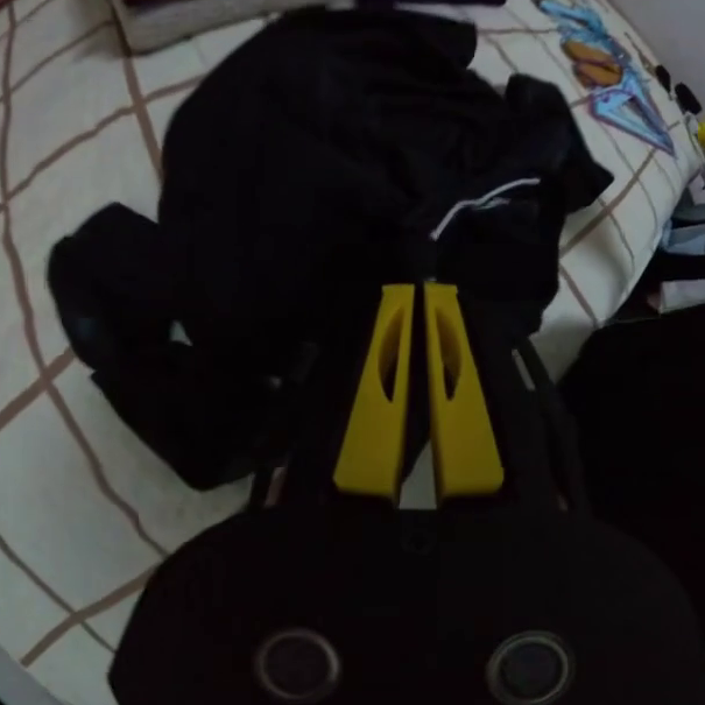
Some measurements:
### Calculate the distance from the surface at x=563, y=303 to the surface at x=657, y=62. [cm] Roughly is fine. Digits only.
166

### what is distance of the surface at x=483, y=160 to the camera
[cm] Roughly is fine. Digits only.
34

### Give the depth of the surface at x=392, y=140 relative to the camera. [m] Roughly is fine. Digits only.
0.30

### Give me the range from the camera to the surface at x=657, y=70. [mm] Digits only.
622

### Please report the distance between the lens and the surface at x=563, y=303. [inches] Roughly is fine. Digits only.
16

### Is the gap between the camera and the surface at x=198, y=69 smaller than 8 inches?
No.

